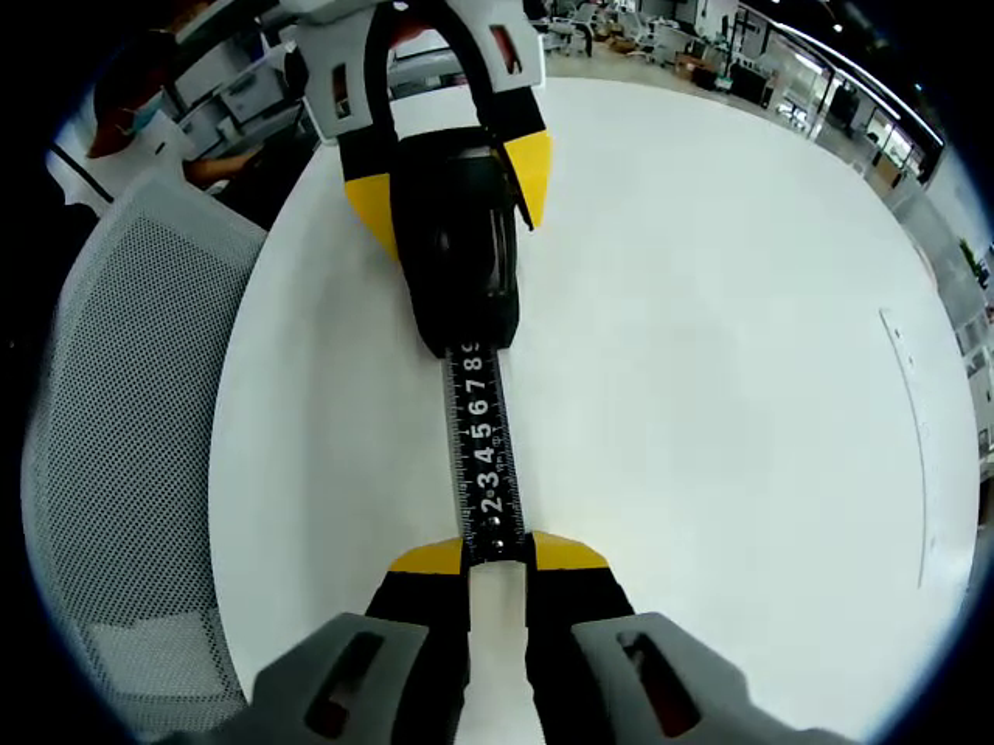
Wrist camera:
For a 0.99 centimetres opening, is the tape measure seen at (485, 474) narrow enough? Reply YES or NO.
NO
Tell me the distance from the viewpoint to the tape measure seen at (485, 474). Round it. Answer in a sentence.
Measured from the camera, the tape measure seen at (485, 474) is 5 inches away.
